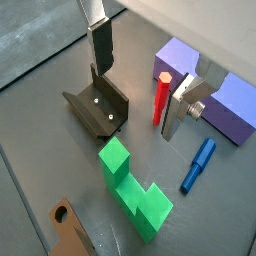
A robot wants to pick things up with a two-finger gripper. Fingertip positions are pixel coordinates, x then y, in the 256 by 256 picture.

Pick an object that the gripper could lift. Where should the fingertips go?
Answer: [[106, 200], [138, 156]]

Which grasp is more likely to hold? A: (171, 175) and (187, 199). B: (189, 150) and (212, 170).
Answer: B

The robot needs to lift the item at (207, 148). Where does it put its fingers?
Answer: [[186, 156], [207, 176]]

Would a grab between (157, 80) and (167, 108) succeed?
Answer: Yes

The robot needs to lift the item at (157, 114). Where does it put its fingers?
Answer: [[150, 90], [173, 97]]

